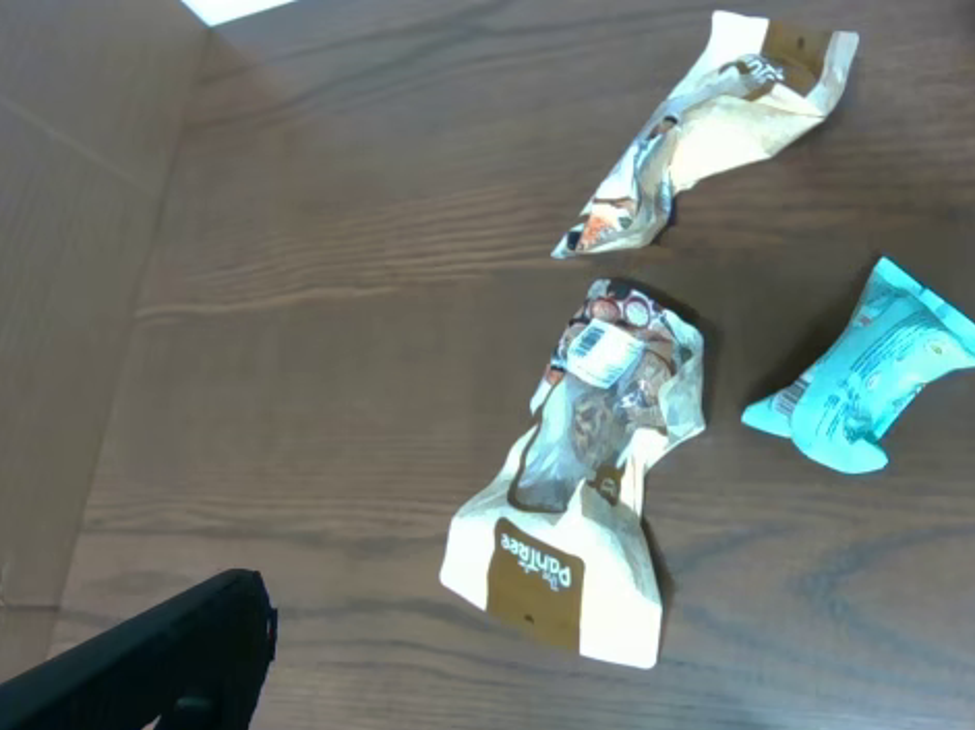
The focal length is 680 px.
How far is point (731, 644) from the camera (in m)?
0.373
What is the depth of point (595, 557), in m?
0.364
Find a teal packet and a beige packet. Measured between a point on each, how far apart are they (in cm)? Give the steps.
Teal packet: pixel (907, 340), depth ~ 34.8 cm
Beige packet: pixel (549, 559), depth ~ 37.7 cm
Gap across the image ~ 22.4 cm
Depth gap = 37.7 - 34.8 = 2.9 cm
Straight-line distance = sqrt(gap across the image**2 + depth gap**2) = sqrt(22.4**2 + 2.9**2) = 22.6 cm
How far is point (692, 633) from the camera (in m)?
0.382
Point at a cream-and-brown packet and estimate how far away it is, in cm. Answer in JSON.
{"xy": [756, 94], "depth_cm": 40.9}
